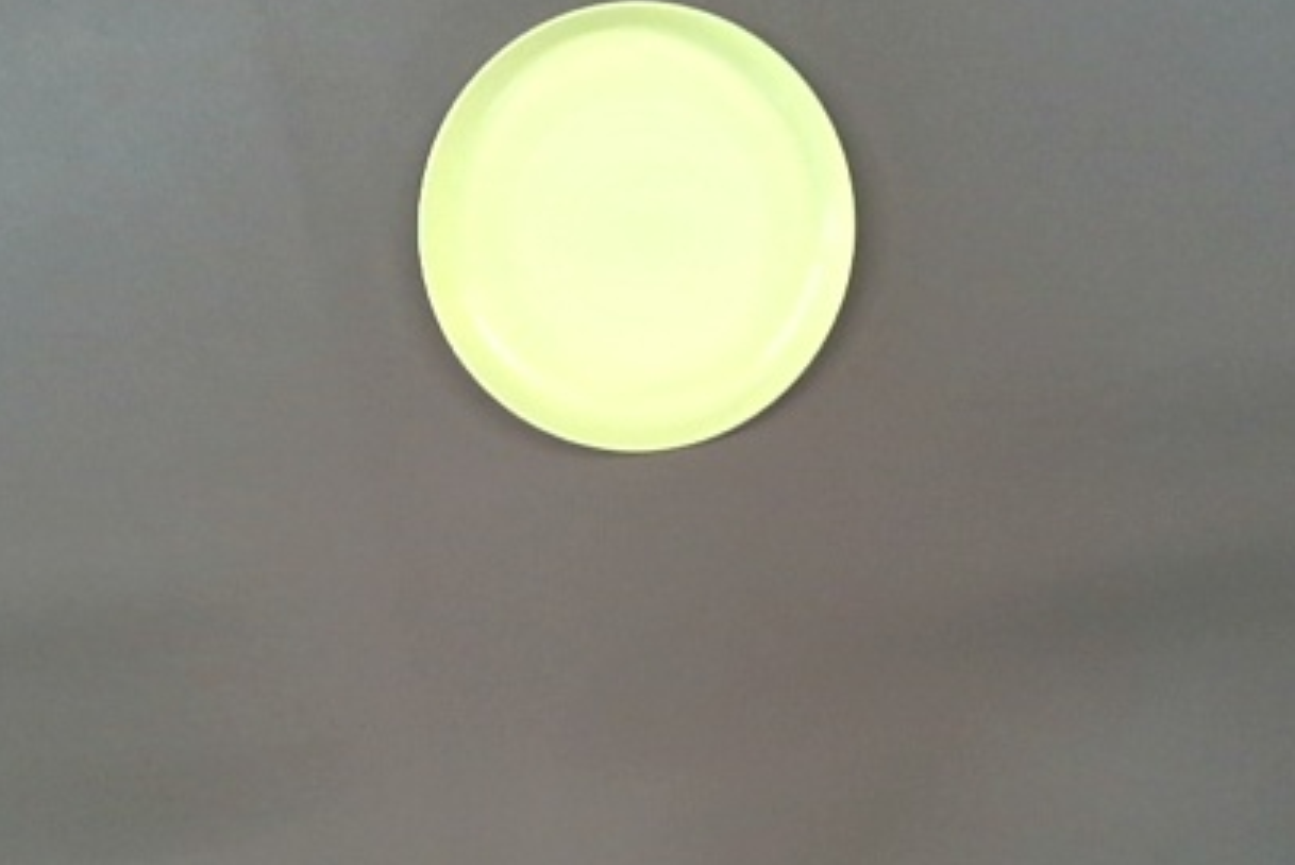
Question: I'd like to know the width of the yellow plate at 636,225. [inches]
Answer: 7.3 inches

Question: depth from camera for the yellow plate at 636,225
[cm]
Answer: 53.4 centimetres

